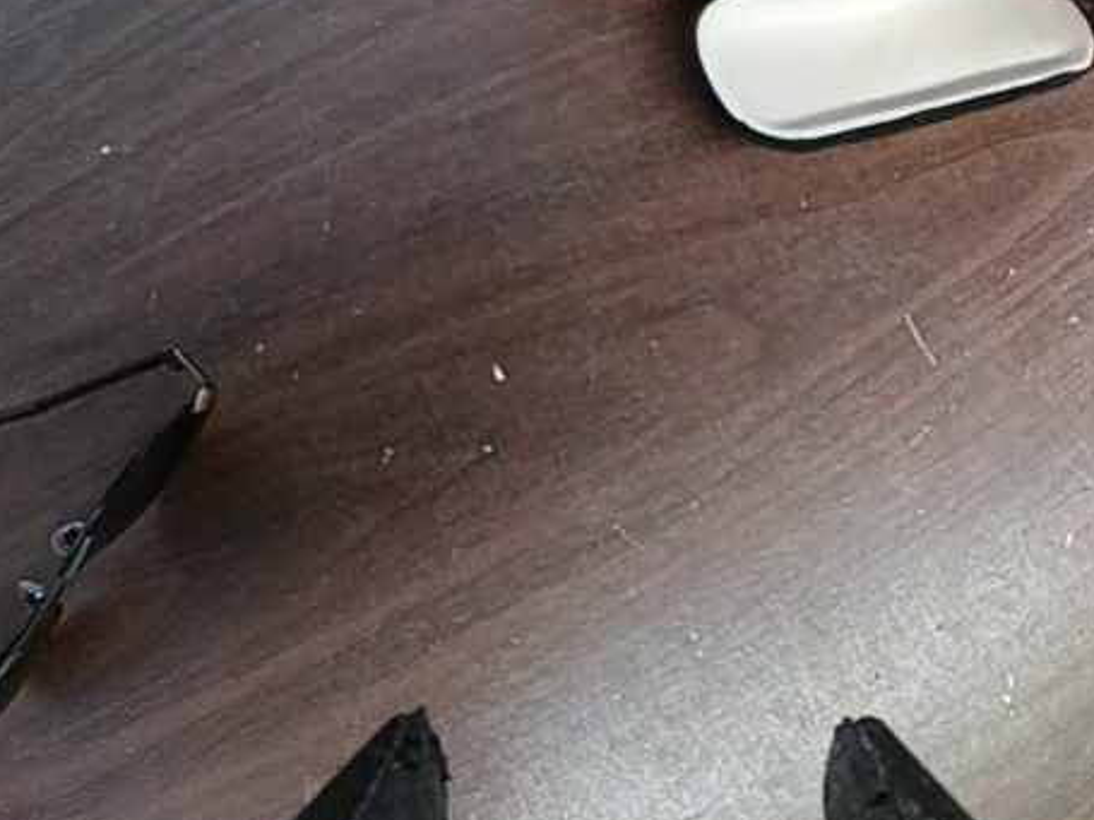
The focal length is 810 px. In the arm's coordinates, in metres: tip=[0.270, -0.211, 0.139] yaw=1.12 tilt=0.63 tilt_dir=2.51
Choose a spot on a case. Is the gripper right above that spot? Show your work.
Case: pixel (876, 3)
Going straight down, the gripper lands at: (574, 619)
Offset right in the picture ≈ 0.098 m
Offset up in the picture ≈ 0.197 m
Picture right, in the arm's axes = (cos(yaw), sin(yaw)) = (cos(1.12), sin(1.12)) = (0.436, 0.900)
Picture up, in the arm's axes = (-sin(yaw), cos(yaw)) = (-0.900, 0.436)
Move = offset right × picture right + offset up × picture up = 0.098 × (0.436, 0.900) + 0.197 × (-0.900, 0.436) = (-0.135, 0.174) m
Goal = tip + move = (0.270, -0.211) + (-0.135, 0.174) = (0.135, -0.037) m
Distance to move = √((-0.135)² + 0.174²) = 0.220 m
Lined up (within 0.02 m)? 0.220 ≥ 0.02, so no
